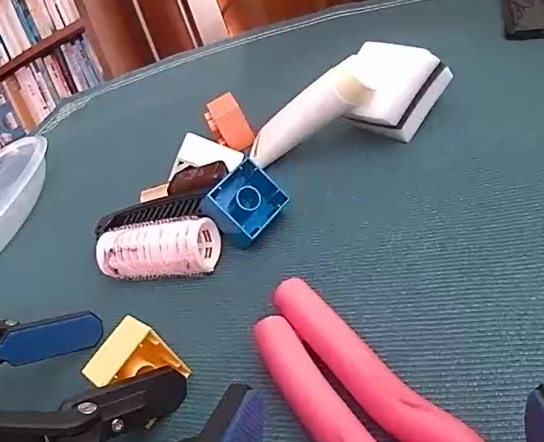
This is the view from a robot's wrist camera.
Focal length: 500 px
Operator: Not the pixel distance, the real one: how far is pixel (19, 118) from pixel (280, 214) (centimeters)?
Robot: 156 cm
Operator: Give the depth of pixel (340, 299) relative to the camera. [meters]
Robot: 0.20 m
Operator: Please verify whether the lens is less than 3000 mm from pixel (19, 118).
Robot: yes
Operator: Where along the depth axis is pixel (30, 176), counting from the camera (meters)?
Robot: 0.40 m
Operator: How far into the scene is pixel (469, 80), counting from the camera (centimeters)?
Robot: 31 cm
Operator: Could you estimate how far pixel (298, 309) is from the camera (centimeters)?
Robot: 19 cm
